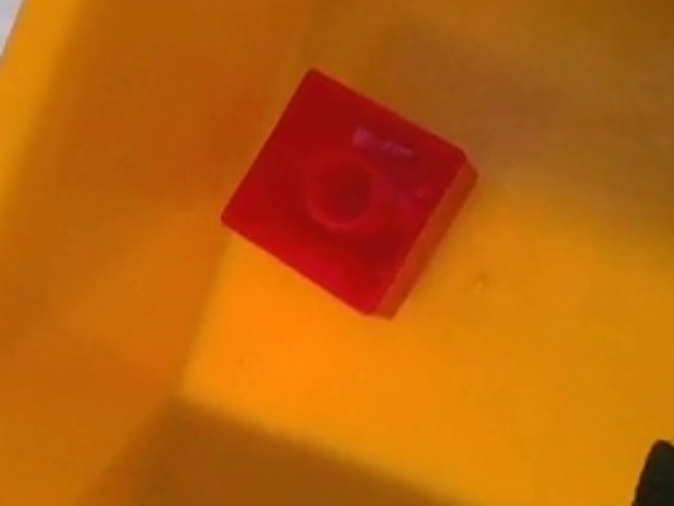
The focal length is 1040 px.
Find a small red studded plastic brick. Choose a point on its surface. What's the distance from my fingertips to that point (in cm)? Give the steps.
Where the fingertips would meet: pixel (223, 500), depth ≈ 9.3 cm
Small red studded plastic brick: pixel (354, 191), depth ≈ 18.0 cm
Forward = object depth − fingertip depth = 18.0 − 9.3 = 8.7 cm
Right of the fingertips ≈ 2.3 cm
Down from the fingertips ≈ -2.1 cm
Distance = √(forward² + right² + down²) = √(8.7² + 2.3² + (-2.1)²) = 9.2 cm
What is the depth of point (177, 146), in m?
0.181
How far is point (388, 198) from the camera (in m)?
0.177
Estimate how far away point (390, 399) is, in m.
0.190
